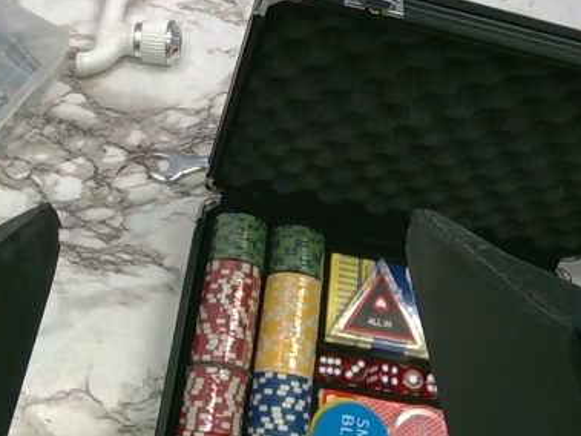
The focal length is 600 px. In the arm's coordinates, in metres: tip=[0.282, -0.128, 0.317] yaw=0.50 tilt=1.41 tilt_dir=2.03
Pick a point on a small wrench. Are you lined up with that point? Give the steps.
Small wrench: at (183, 165)
Going straight down, the gripper lands at: (154, 400)
Offset right in the picture ~ 0.009 m
Offset up in the picture ~ 0.176 m
Picture right, in the arm's axes = (cos(yaw), sin(yaw)) = (cos(0.50), sin(0.50)) = (0.878, 0.479)
Picture up, in the arm's axes = (-sin(yaw), cos(yaw)) = (-0.479, 0.878)
Move = offset right * picture right + offset up * picture up = 0.009 * (0.878, 0.479) + 0.176 * (-0.479, 0.878) = (-0.076, 0.159) m
New position = tip + move = (0.282, -0.128) + (-0.076, 0.159) = (0.206, 0.031) m
Length of the move = sqrt((-0.076)**2 + 0.159**2) = 0.176 m
Lined up (within 0.02 m)? 0.176 >= 0.02, so no
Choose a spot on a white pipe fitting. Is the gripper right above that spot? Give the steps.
White pipe fitting: at (152, 42)
Going straight down, the gripper lands at: (154, 400)
Offset right in the picture ~ -0.026 m
Offset up in the picture ~ 0.272 m
Picture right, in the arm's axes = (cos(yaw), sin(yaw)) = (cos(0.50), sin(0.50)) = (0.878, 0.479)
Picture up, in the arm's axes = (-sin(yaw), cos(yaw)) = (-0.479, 0.878)
Move = offset right * picture right + offset up * picture up = -0.026 * (0.878, 0.479) + 0.272 * (-0.479, 0.878) = (-0.153, 0.226) m
New position = tip + move = (0.282, -0.128) + (-0.153, 0.226) = (0.129, 0.098) m
Length of the move = sqrt((-0.153)**2 + 0.226**2) = 0.273 m
Lined up (within 0.02 m)? 0.273 >= 0.02, so no
